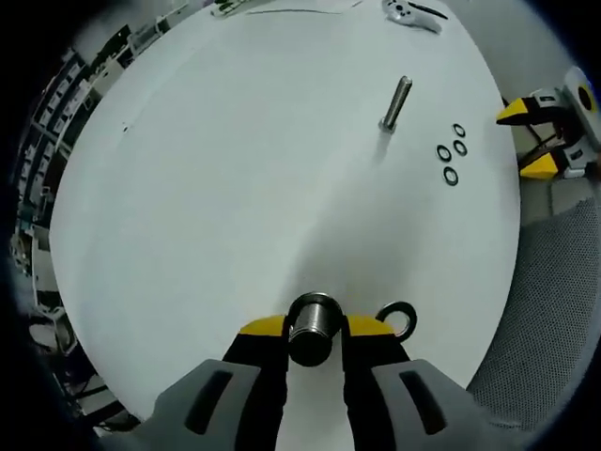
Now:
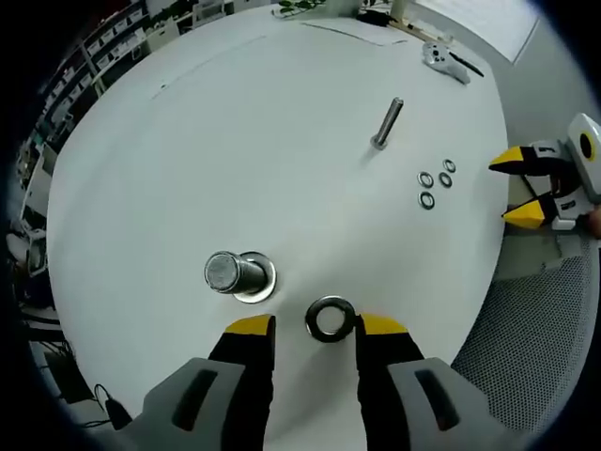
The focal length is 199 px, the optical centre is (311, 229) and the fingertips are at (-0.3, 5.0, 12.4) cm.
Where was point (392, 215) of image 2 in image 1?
[424, 202]
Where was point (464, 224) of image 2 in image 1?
[487, 188]
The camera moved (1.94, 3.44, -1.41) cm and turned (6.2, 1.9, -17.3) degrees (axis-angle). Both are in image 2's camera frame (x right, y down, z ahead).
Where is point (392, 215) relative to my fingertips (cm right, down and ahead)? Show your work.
Match in image 1: (424, 202)
Lens distortion: large, but it mostly cancels out here
With the camera's turn undone = (424, 202) rotated by (-6.2, -1.9, 17.3) degrees = (415, 257)
Shift in y = 257 - 215 = 42 px
Pixels from centre = 257 - 229 = 28 px
Depth = (focal length * move down - pixels from centre * move ahead) / shift = (199 * 3.44 - 28 * (-1.41)) / 42 = (684.56 - (-39.48)) / 42 = 724.04 / 42 = 17.2 cm
Right of the camera ≈ 7.4 cm
Down from the camera ≈ -1.2 cm
From the fingertips = (right, down, depth) - fingertips = (7.4, -1.2, 17.2) - (-0.3, 5.0, 12.4) = (7.7, -6.2, 4.8) cm
Between the fingers? no
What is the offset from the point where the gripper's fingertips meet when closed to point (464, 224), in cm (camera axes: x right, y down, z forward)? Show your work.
Match in image 1: (487, 188)
Lens distortion: too large to triangulate
Depth ≈ 16.6 cm
Right of the camera ≈ 16.2 cm
Down from the camera ≈ -0.5 cm
From the fingertips = (right, down, depth) - fingertips = (16.2, -0.5, 16.6) - (-0.3, 5.0, 12.4) = (16.5, -5.5, 4.2) cm
Between the fingers? no
